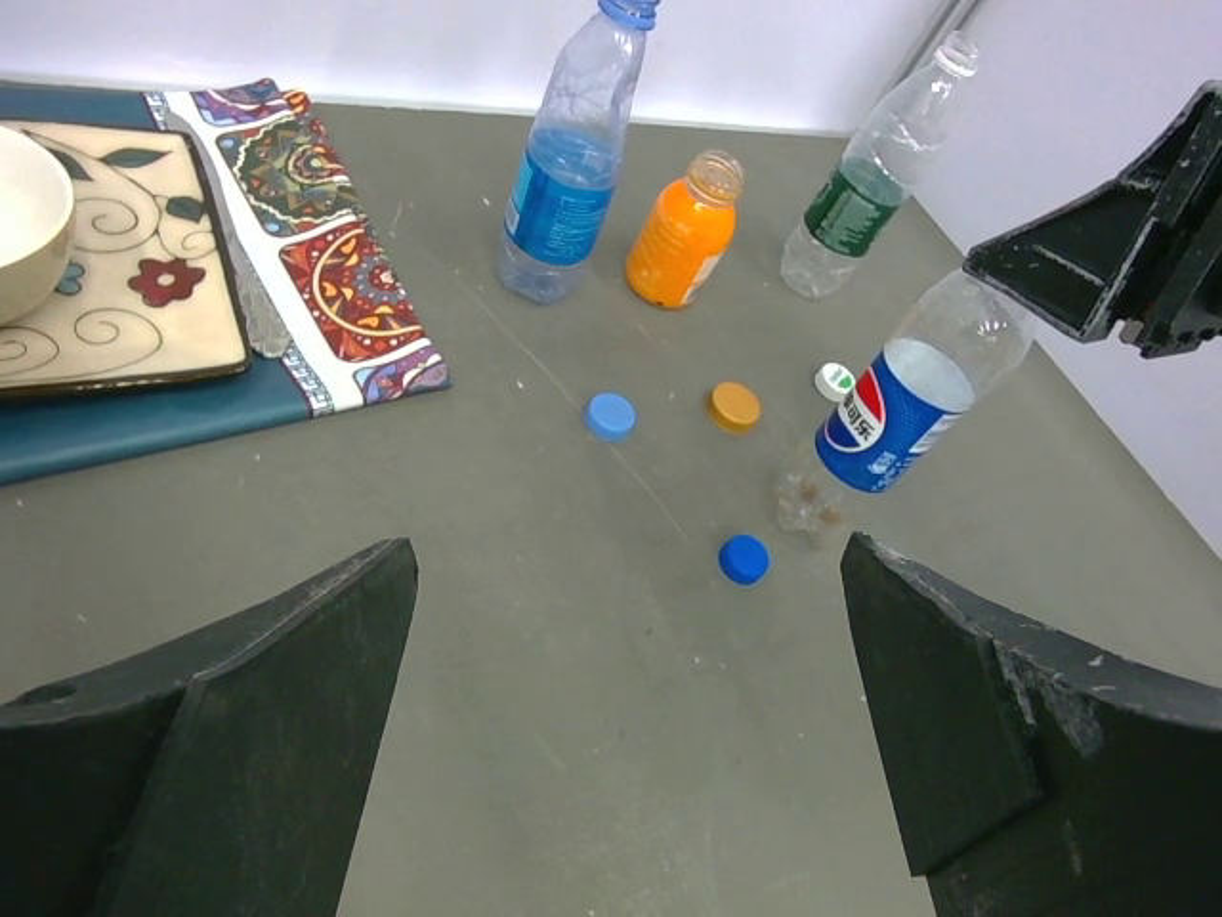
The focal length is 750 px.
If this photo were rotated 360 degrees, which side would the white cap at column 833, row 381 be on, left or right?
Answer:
right
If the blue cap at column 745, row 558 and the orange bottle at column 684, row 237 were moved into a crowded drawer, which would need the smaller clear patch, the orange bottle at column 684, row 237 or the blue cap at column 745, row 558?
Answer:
the blue cap
